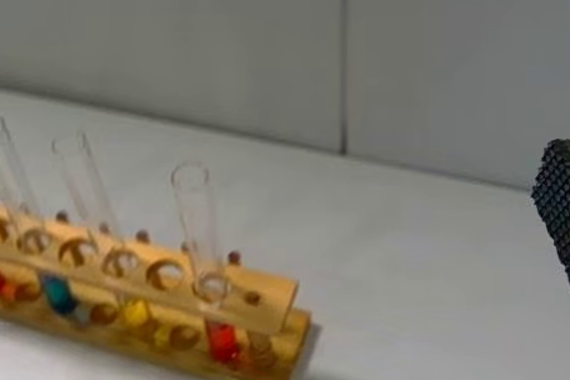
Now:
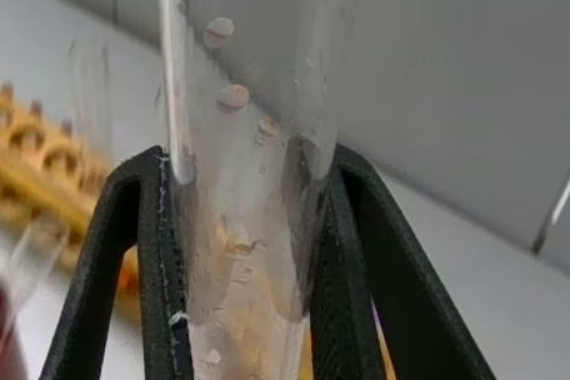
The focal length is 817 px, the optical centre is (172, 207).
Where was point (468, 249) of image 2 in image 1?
[290, 169]
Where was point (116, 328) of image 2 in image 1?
[17, 335]
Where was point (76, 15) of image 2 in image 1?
out of view
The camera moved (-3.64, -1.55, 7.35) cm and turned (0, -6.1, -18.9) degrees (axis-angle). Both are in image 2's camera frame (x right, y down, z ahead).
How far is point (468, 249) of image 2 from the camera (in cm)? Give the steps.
Match in image 1: (290, 169)
Lens distortion: small
With the camera's turn undone = (290, 169) rotated by (0, 6.1, 18.9) degrees = (385, 224)
Shift in x = 385 − 468 = -83 px
Pixels from centre = 385 − 172 = 213 px
Depth = (focal length × move right − pixels from centre × move ahead) ÷ shift = (817 × (-3.64) − 213 × 7.35) ÷ (-83) = (-2973.88 − 1565.55) ÷ (-83) = -4539.43 ÷ (-83) = 54.7 cm
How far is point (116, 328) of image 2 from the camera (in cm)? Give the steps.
Match in image 1: (17, 335)
Lens distortion: small
With the camera's turn undone = (17, 335) rotated by (0, 6.1, 18.9) degrees = (72, 291)
Shift in x = 72 − 116 = -44 px
Pixels from centre = 72 − 172 = -100 px
Depth = (focal length × move right − pixels from centre × move ahead) ÷ shift = (817 × (-3.64) − (-100) × 7.35) ÷ (-44) = (-2973.88 − (-735)) ÷ (-44) = -2238.88 ÷ (-44) = 50.9 cm
